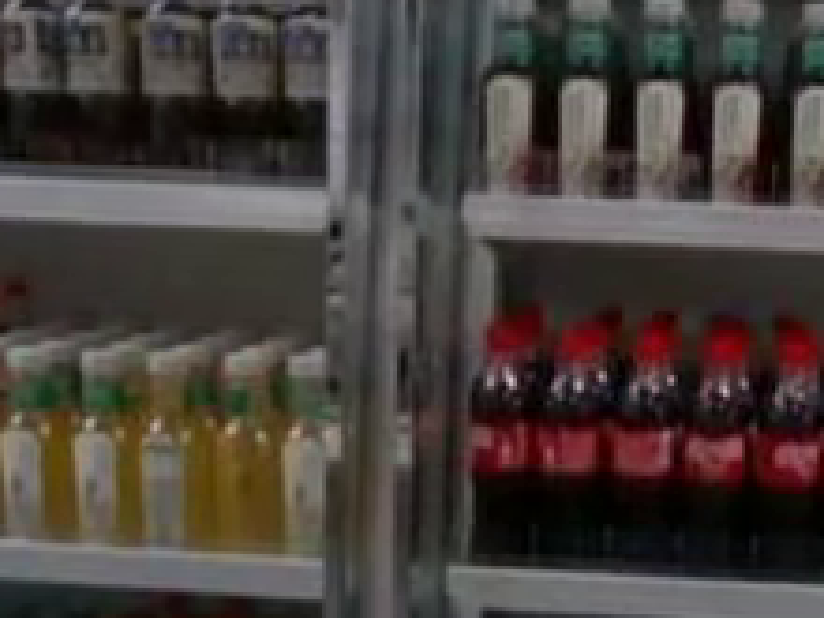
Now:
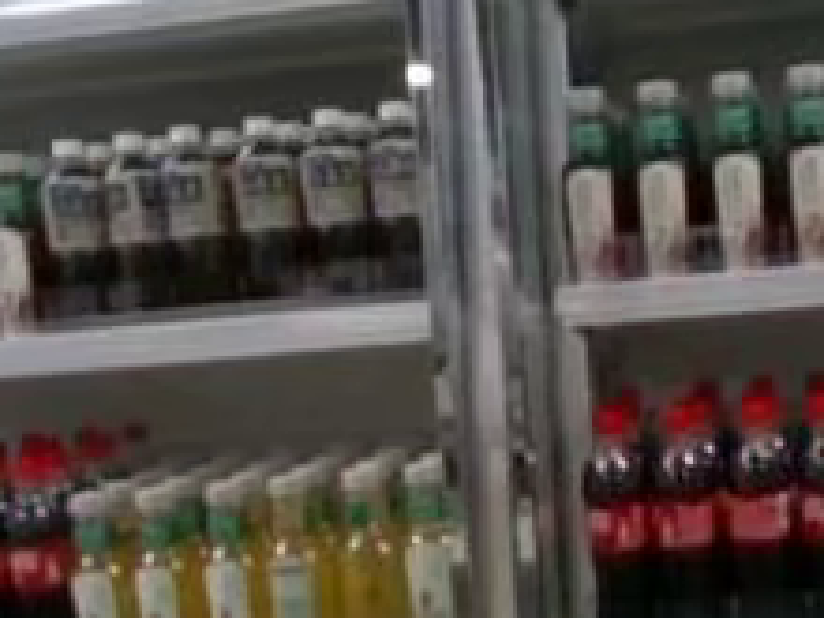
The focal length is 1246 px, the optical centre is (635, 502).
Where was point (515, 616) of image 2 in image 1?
[392, 523]
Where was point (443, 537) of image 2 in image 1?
[322, 434]
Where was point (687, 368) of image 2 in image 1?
[589, 293]
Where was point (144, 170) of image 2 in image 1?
[44, 12]
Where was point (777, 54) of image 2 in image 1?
out of view
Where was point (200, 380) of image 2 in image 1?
[91, 241]
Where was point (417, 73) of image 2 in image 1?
out of view
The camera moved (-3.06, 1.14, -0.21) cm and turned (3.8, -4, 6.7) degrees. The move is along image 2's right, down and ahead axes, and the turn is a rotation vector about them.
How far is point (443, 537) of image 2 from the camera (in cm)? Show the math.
In image 1: (322, 434)
Lens distortion: small
Corrected for the turn = (322, 434) rotated by (-3.8, 4, -6.7) degrees = (412, 548)
Disparity in x = 412 − 443 = -31 px
Pixels from centre = 412 − 635 = -223 px
Depth = (focal length × move right − pixels from centre × move ahead) ÷ disparity = (1246 × (-3.06) − (-223) × (-0.21)) ÷ (-31) = (-3812.76 − 46.83) ÷ (-31) = -3859.59 ÷ (-31) = 124.5 cm
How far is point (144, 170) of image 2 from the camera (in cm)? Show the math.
In image 1: (44, 12)
Lens distortion: small
Corrected for the turn = (44, 12) rotated by (-3.8, 4, -6.7) degrees = (113, 181)
Disparity in x = 113 − 144 = -31 px
Pixels from centre = 113 − 635 = -522 px
Depth = (focal length × move right − pixels from centre × move ahead) ÷ disparity = (1246 × (-3.06) − (-522) × (-0.21)) ÷ (-31) = (-3812.76 − 109.62) ÷ (-31) = -3922.38 ÷ (-31) = 126.5 cm
